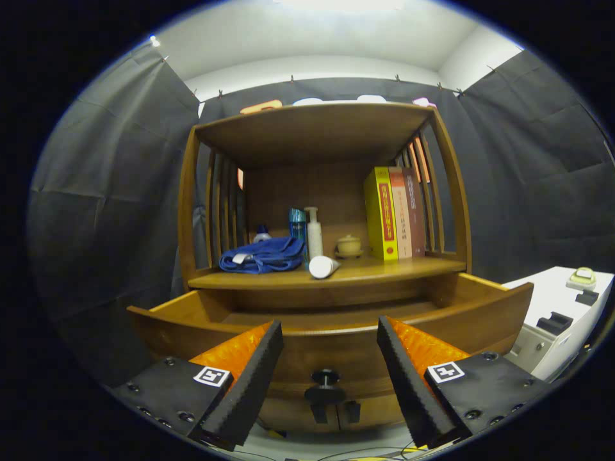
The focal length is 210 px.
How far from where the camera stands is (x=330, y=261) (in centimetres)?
35.1

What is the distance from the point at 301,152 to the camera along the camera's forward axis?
0.611 m

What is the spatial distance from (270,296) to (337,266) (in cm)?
20.4

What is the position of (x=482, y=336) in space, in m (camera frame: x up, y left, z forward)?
(-0.144, -0.203, 0.150)

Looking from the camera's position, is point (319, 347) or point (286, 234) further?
point (286, 234)

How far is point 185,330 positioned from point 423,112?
2.040ft

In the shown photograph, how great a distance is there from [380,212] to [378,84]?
1355mm

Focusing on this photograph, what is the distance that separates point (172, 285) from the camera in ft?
2.520

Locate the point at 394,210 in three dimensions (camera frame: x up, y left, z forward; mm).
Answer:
(63, -227, 513)

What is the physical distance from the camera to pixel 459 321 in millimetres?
155

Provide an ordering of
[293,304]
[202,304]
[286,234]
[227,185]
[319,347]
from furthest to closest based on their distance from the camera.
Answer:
[286,234] > [227,185] > [293,304] > [202,304] > [319,347]

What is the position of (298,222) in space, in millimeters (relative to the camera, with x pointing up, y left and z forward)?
(28, 29, 637)

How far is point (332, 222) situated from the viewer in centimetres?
70.1

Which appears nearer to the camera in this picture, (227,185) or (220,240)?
(220,240)

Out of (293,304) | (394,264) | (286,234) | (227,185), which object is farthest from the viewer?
(286,234)

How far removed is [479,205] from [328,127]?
1072 mm

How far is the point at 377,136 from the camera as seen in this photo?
506mm

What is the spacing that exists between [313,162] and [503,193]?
4.143 feet

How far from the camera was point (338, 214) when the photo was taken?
701 mm

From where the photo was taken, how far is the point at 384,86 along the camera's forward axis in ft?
3.603

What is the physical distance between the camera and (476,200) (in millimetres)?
934

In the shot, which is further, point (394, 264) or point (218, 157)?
point (218, 157)

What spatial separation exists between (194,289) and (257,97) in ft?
4.942
